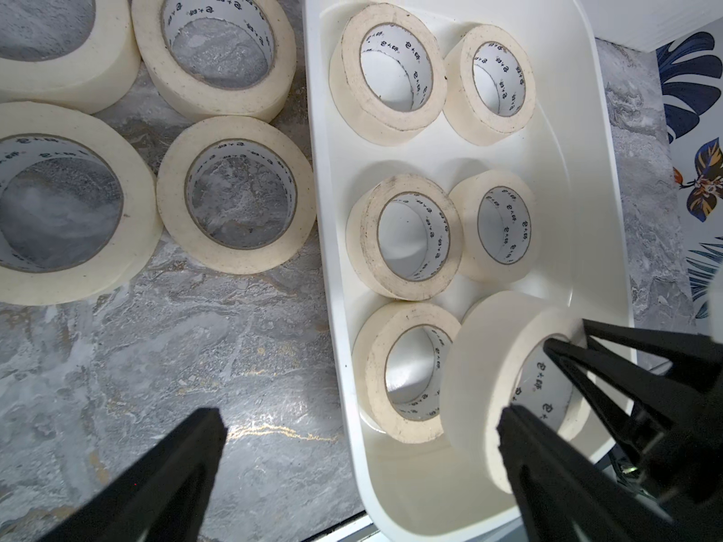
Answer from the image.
Prompt: please estimate depth for the spot at <556, 259>
Measure in millimeters.
Response: Around 366 millimetres.

Prompt: Now determine: the spot at <591, 475> or the spot at <7, 185>, which is farther from the camera?
Response: It would be the spot at <7, 185>.

Prompt: Can you tell how far the spot at <272, 207> is from the camera? Measure in millimeters.
Response: Looks like 269 millimetres.

Prompt: Depth to the spot at <371, 270>, please. Measure in millimeters.
Response: About 264 millimetres from the camera.

Prompt: Please report the distance between the lens and the spot at <265, 374>. Measure in millimeters.
Response: Maybe 264 millimetres.

Prompt: The spot at <127, 424> — depth? Measure in millimeters.
Response: Its depth is about 226 millimetres.

